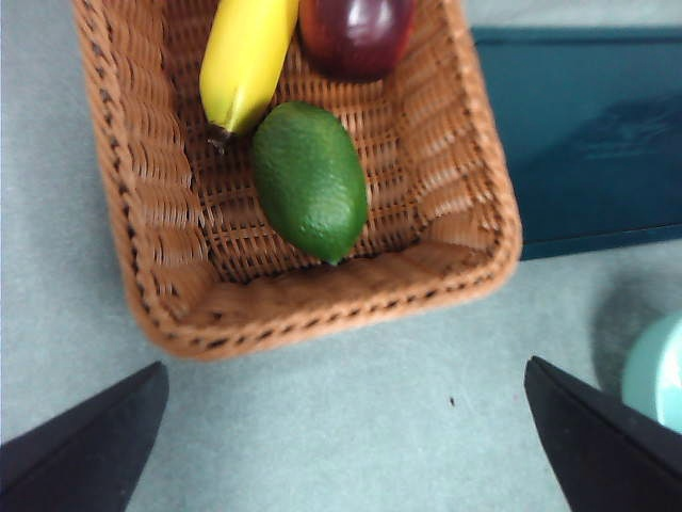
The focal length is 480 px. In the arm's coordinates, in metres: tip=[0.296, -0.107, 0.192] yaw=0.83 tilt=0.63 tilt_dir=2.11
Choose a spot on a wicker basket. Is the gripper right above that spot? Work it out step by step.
Wicker basket: pixel (321, 309)
Spot straight below the gripper: (293, 374)
Error right in the image ≈ 0.006 m
Error up in the image ≈ 0.029 m
Image right, in the arm's axes = (cos(yaw), sin(yaw)) = (cos(0.83), sin(0.83)) = (0.675, 0.738)
Image up, in the arm's axes = (-sin(yaw), cos(yaw)) = (-0.738, 0.675)
Move = error right · image right + error up · image up = 0.006 · (0.675, 0.738) + 0.029 · (-0.738, 0.675) = (-0.017, 0.024) m
Goal = tip + move = (0.296, -0.107) + (-0.017, 0.024) = (0.279, -0.083) m
Distance to move = √((-0.017)² + 0.024²) = 0.029 m
Lined up (within 0.02 m)? 0.029 ≥ 0.02, so no
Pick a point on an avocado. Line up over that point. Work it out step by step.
Avocado: pixel (310, 179)
Spot straight below the gripper: (293, 374)
Error right in the image ≈ 0.000 m
Error up in the image ≈ 0.093 m
Image right, in the arm's axes = (cos(yaw), sin(yaw)) = (cos(0.83), sin(0.83)) = (0.675, 0.738)
Image up, in the arm's axes = (-sin(yaw), cos(yaw)) = (-0.738, 0.675)
Move = error right · image right + error up · image up = 0.000 · (0.675, 0.738) + 0.093 · (-0.738, 0.675) = (-0.069, 0.063) m
Goal = tip + move = (0.296, -0.107) + (-0.069, 0.063) = (0.227, -0.044) m
Distance to move = √((-0.069)² + 0.063²) = 0.093 m
Already lined up (within 0.02 m)? 0.093 ≥ 0.02, so no
